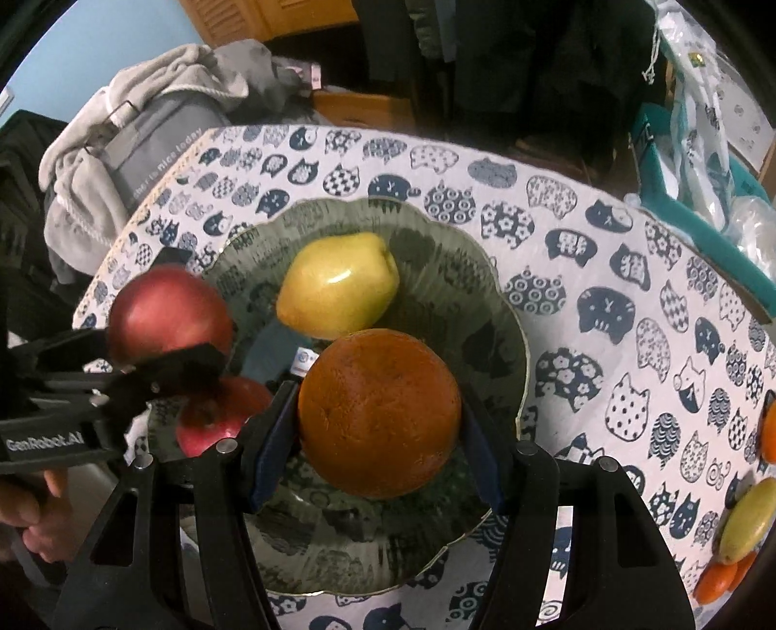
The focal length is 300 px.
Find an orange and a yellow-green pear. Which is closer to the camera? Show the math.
Orange: pixel (379, 412), depth ≈ 8.5 cm
Yellow-green pear: pixel (340, 286), depth ≈ 16.7 cm
Comparison: 8.5 < 16.7
Closer: orange
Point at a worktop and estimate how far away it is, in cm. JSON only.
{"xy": [606, 271], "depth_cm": 15.2}
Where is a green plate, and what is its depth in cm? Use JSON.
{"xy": [505, 310], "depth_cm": 13.2}
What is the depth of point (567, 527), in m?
0.104
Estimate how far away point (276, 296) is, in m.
0.239
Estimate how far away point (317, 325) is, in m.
0.173
